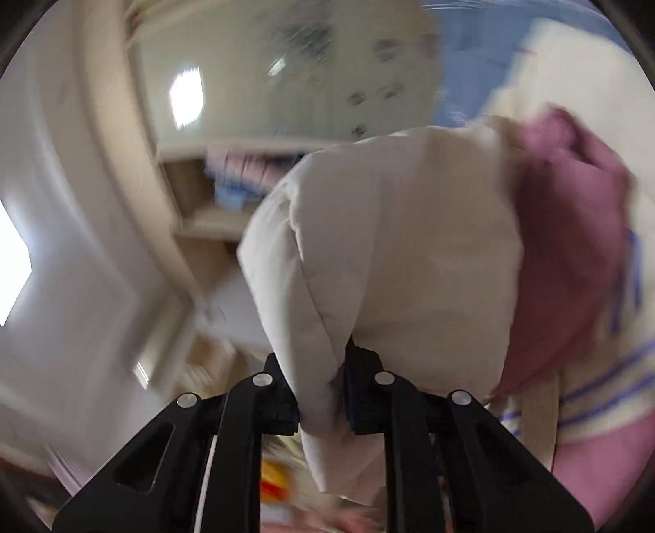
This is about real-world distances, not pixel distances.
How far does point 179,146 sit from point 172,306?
1.579 metres

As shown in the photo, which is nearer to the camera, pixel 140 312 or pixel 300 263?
pixel 300 263

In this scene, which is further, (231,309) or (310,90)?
(231,309)

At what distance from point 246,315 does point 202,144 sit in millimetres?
1447

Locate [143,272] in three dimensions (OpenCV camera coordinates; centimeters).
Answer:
(-164.8, 4.5, 186.8)

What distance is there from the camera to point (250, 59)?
28.55 inches

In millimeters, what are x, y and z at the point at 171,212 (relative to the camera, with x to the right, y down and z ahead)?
(-1070, -388, 1511)

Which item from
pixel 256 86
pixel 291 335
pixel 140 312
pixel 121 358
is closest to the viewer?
pixel 291 335

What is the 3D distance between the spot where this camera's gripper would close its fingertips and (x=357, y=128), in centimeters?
101.1

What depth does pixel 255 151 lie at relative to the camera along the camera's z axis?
41.94 inches

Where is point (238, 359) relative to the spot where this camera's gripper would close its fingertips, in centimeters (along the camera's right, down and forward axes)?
(-69.1, 70.2, 172.2)

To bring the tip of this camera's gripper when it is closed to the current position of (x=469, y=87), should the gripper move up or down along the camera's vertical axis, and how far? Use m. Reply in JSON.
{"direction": "up", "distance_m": 0.400}

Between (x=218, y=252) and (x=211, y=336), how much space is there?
90.1 centimetres

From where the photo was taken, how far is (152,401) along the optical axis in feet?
5.025

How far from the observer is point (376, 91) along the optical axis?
0.786m

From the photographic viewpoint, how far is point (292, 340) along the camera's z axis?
8.1 centimetres

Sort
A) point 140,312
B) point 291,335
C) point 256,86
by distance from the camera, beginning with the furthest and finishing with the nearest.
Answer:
point 140,312 → point 256,86 → point 291,335

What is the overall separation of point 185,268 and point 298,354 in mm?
2284

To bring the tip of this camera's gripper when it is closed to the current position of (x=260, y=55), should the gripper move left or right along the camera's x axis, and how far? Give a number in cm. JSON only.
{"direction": "left", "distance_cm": 25.4}

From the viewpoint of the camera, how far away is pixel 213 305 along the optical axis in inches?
84.60

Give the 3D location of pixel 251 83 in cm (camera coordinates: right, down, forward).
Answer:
(-29.9, -76.4, 81.4)

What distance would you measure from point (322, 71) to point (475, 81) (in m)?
0.660

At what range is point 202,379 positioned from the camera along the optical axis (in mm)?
1679

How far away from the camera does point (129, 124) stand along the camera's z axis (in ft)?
3.322

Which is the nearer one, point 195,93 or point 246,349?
point 195,93

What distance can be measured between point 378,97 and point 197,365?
7.004 feet

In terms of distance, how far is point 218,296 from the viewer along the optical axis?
2210 millimetres
